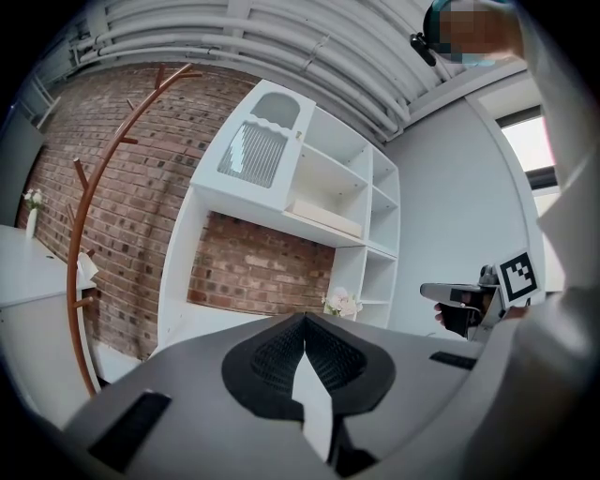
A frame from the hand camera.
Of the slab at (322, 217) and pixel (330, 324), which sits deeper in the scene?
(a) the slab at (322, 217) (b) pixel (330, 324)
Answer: (a)
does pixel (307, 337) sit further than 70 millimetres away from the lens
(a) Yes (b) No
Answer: (a)
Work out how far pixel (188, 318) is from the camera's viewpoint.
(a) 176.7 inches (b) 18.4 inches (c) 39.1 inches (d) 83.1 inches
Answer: (b)
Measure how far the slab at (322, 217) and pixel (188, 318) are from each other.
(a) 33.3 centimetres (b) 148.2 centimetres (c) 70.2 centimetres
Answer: (c)
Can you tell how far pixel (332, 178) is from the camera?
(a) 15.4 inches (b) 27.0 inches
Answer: (b)
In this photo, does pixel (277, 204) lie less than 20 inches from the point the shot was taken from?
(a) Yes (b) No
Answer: (a)
